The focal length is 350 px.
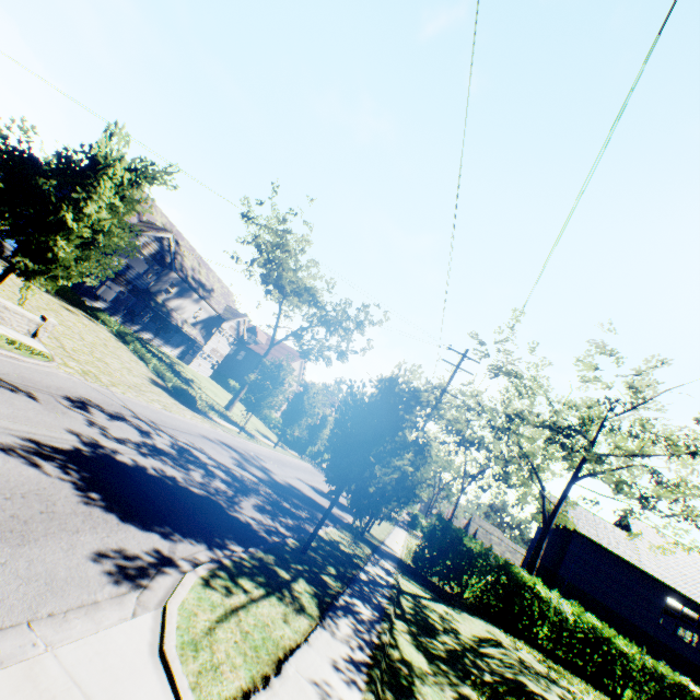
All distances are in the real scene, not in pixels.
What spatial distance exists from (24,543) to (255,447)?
2118cm

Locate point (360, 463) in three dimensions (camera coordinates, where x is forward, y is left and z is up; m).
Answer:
(9.33, -0.28, -3.02)

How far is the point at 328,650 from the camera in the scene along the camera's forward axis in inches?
239

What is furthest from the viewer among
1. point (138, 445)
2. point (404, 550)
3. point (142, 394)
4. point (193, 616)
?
point (404, 550)

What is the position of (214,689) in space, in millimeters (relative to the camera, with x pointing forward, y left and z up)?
(3854, 1487, -3739)

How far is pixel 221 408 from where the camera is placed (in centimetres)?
3103

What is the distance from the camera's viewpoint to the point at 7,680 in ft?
9.20

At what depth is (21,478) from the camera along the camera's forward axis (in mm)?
5270

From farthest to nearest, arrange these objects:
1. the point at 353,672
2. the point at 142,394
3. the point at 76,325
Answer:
1. the point at 76,325
2. the point at 142,394
3. the point at 353,672

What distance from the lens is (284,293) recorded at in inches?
1420

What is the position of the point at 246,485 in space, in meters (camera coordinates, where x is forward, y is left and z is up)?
(13.44, 3.97, -5.19)

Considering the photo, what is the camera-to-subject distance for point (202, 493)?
9.59 metres

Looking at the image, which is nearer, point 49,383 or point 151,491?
point 151,491

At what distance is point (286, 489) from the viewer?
1755 centimetres

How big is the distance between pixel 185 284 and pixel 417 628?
35.1 meters

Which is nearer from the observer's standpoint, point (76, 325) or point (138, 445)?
point (138, 445)

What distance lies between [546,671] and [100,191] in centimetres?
2215

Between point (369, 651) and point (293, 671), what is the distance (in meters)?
2.72

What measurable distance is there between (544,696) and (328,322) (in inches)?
1175

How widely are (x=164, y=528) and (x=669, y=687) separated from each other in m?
22.8

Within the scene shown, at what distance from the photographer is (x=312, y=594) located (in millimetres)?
7730

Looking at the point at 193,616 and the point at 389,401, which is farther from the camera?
the point at 389,401

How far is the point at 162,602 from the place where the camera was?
4.73 meters
